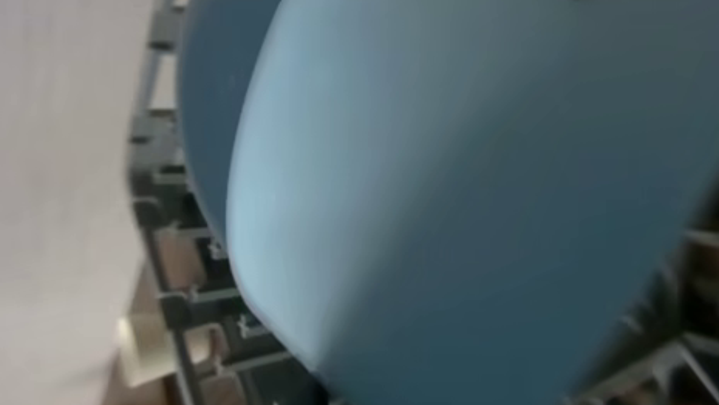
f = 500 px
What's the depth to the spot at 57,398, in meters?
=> The camera is 1.082 m from the spot at 57,398.
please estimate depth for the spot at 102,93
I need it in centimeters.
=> The spot at 102,93 sits about 52.9 cm away.
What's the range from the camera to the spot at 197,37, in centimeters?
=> The spot at 197,37 sits about 24.7 cm away.
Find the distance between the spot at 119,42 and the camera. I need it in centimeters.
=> The depth is 49.3 cm.
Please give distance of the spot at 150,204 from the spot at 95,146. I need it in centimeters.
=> Roughly 20.5 cm.
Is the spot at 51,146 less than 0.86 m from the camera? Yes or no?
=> yes
